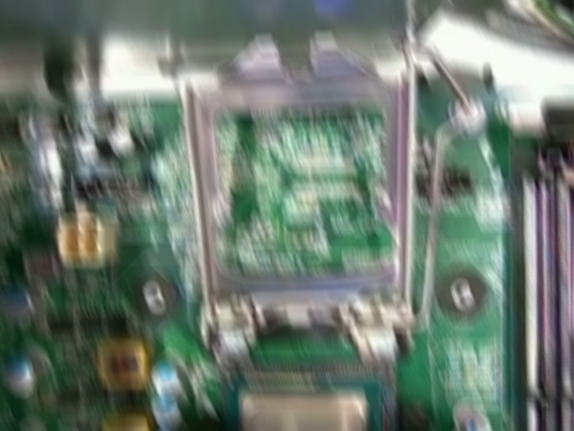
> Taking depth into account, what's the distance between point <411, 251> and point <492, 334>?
3.0 cm
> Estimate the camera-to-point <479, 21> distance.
16.2 cm
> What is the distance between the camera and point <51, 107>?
15.7 cm
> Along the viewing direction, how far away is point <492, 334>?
15.7 cm
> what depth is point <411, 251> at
15.1 cm
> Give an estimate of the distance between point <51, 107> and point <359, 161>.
7.7 cm
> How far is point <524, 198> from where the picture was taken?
15.4 cm
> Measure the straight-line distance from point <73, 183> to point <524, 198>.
10.9 cm
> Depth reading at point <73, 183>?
15.6 cm
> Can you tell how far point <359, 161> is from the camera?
15.6 cm
